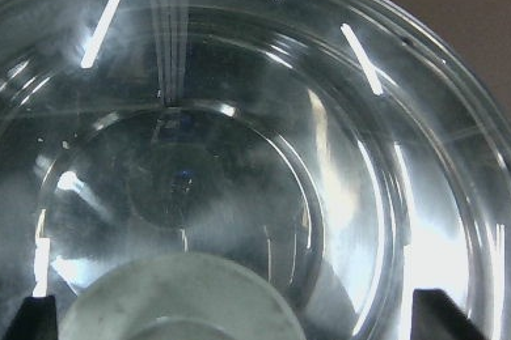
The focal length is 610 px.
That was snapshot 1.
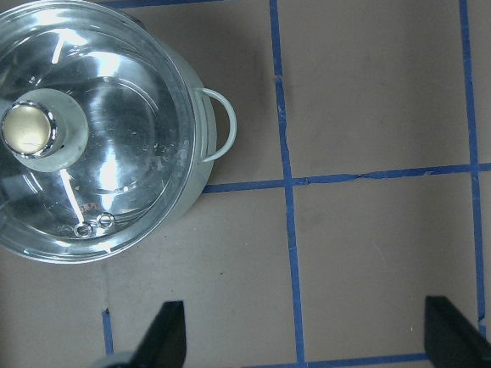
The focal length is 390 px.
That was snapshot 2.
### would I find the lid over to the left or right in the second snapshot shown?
Left.

